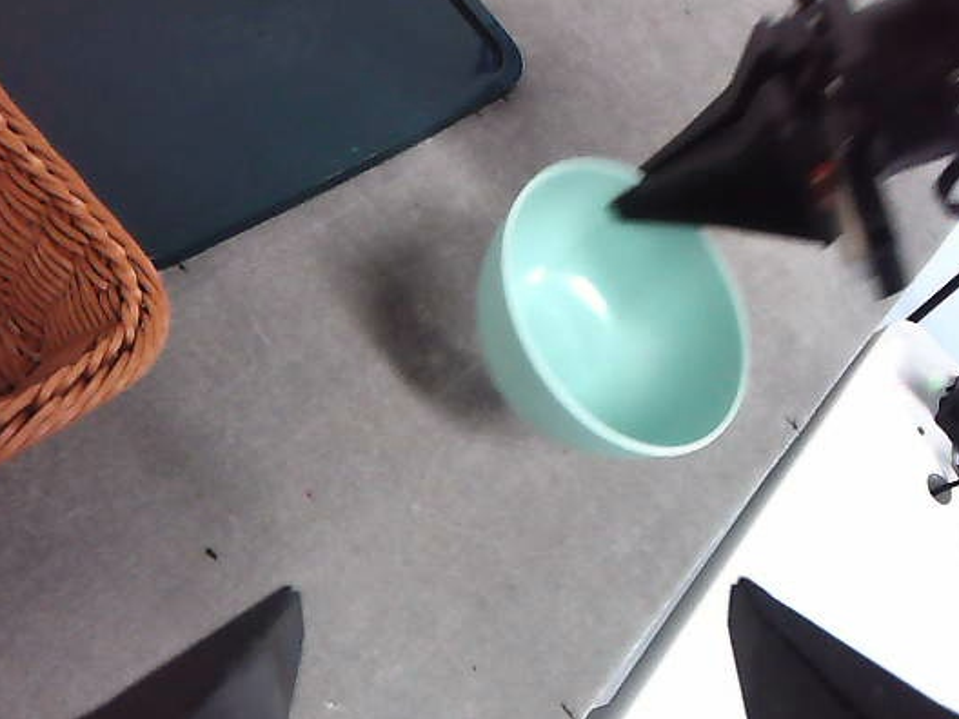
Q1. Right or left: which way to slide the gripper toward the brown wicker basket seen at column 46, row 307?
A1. Left!

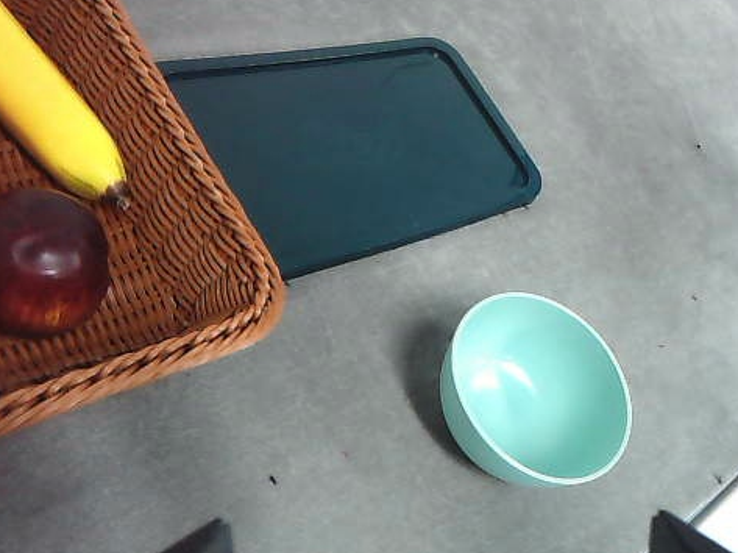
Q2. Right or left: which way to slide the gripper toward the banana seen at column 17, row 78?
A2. Left!

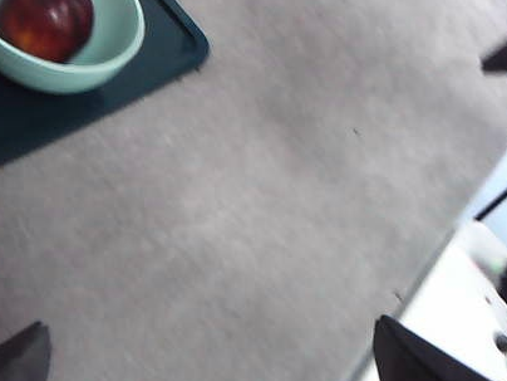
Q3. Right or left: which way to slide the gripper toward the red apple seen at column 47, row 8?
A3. Left!

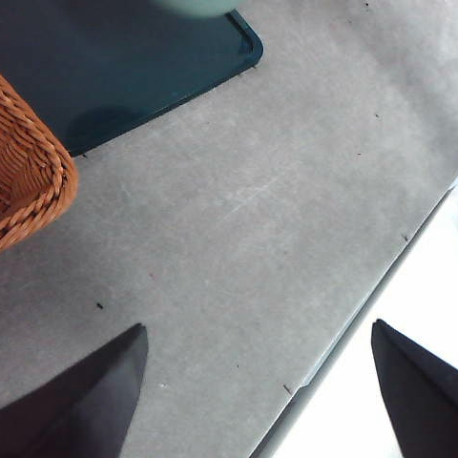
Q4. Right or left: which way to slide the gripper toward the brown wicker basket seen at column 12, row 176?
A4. Left!

